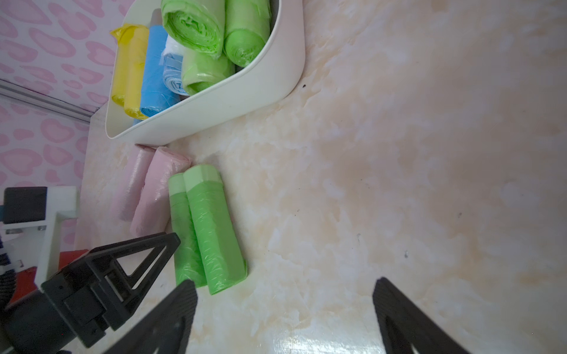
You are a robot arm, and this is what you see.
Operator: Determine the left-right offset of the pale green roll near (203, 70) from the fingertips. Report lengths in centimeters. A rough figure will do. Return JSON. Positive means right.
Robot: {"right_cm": -8}
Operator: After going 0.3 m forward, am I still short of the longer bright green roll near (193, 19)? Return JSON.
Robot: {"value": false}
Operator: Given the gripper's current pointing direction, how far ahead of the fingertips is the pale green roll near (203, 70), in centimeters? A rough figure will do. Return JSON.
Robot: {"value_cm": 17}
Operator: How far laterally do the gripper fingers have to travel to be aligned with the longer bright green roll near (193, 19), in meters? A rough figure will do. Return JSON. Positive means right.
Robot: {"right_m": -0.08}
